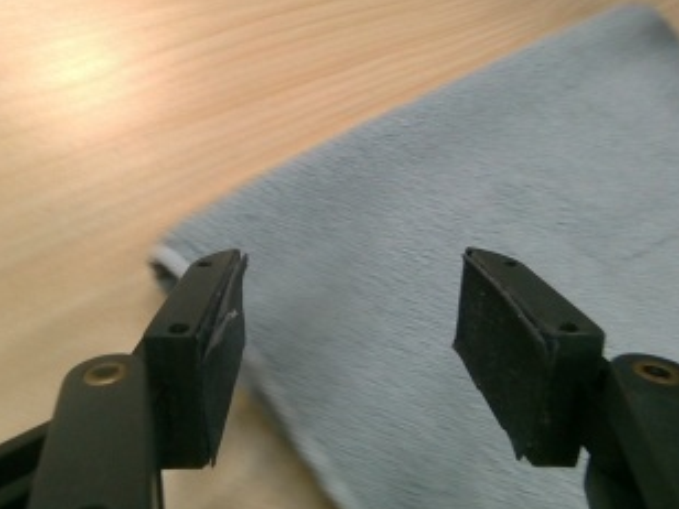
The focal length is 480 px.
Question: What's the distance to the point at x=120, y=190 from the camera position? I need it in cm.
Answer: 17.0 centimetres

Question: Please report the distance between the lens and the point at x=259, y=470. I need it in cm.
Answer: 13.3 centimetres

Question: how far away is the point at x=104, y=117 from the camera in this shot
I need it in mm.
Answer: 187 millimetres

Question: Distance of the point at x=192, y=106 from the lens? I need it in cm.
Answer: 20.4 centimetres

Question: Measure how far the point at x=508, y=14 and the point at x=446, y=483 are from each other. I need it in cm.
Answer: 32.3 centimetres

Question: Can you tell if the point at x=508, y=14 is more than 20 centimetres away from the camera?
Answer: yes

